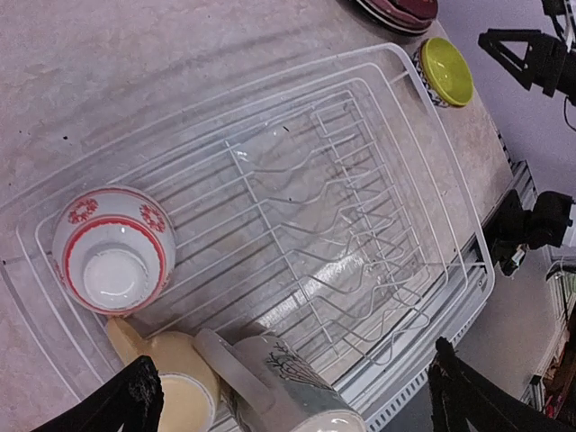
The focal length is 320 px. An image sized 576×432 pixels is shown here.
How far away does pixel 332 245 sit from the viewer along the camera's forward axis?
36.9cm

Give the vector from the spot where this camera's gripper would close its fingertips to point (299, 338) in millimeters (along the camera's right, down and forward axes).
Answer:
(10, 88, 250)

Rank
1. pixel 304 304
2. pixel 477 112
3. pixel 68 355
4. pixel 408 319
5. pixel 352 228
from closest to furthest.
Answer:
1. pixel 68 355
2. pixel 304 304
3. pixel 352 228
4. pixel 408 319
5. pixel 477 112

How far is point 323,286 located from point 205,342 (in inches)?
6.63

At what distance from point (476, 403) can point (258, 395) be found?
174 millimetres

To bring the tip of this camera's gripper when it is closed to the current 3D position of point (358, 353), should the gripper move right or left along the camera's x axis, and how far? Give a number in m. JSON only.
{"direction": "right", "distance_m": 0.088}

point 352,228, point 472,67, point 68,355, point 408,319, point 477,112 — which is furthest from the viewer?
point 472,67

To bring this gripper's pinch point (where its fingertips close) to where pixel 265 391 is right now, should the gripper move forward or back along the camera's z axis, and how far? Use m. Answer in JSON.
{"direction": "forward", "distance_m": 0.109}

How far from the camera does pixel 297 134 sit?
361 millimetres

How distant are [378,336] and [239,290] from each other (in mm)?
198

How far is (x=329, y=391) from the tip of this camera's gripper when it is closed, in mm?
141

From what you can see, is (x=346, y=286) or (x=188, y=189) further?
(x=346, y=286)

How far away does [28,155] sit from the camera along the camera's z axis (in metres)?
0.243

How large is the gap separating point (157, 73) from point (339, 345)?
0.378m

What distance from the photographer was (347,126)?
1.282 ft

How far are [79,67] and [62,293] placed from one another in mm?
237

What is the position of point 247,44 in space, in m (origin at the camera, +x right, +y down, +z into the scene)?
(-0.050, -0.208, 0.344)

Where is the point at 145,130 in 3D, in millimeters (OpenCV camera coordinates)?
(-147, -88, 295)

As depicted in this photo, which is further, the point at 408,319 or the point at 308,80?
the point at 408,319

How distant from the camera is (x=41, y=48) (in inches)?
9.68

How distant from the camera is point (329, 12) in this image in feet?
1.303

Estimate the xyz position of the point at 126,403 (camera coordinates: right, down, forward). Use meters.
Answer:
(-0.046, 0.053, 0.072)

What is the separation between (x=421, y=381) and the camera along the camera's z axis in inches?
16.36

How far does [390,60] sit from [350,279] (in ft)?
1.088

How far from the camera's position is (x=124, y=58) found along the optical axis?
287mm

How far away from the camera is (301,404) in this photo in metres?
0.184

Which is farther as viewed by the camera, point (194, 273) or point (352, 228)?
point (352, 228)
